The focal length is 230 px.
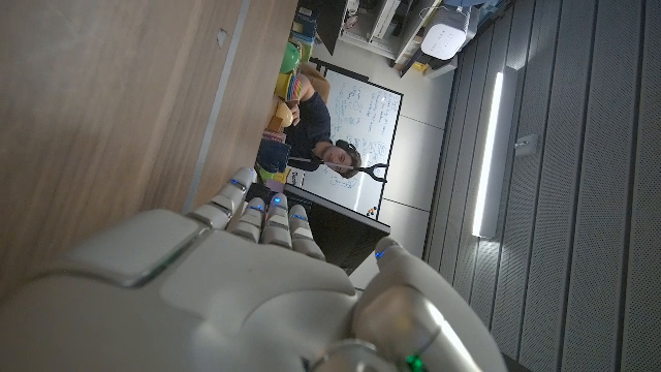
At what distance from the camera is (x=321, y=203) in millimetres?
785

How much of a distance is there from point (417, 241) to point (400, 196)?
59.8 centimetres

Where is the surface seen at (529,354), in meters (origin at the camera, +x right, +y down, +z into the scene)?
(1.311, 1.000, 1.544)

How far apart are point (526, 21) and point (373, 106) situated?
5.440 feet

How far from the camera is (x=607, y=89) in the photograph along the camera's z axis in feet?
4.667

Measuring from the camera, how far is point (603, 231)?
130.2 cm

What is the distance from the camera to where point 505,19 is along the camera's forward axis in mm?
2498

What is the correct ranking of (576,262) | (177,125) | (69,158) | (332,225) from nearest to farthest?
(69,158), (177,125), (332,225), (576,262)

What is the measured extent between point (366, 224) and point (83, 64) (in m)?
0.743

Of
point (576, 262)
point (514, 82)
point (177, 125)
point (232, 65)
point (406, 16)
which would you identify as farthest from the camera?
point (406, 16)

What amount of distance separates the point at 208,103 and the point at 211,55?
42 mm

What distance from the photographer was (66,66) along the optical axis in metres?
0.100

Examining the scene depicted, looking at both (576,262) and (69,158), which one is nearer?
(69,158)

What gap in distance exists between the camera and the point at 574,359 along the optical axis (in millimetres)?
1312

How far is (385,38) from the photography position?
3.075m

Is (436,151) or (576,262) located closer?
(576,262)

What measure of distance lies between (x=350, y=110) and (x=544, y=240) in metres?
2.355

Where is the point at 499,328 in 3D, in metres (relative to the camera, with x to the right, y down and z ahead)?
(1.291, 0.969, 1.797)

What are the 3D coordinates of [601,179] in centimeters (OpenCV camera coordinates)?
(158.3, -8.1, 136.1)

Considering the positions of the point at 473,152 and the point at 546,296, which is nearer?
the point at 546,296

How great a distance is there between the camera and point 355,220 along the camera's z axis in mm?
796

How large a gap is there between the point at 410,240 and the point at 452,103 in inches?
73.69

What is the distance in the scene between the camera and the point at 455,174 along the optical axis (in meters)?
2.791
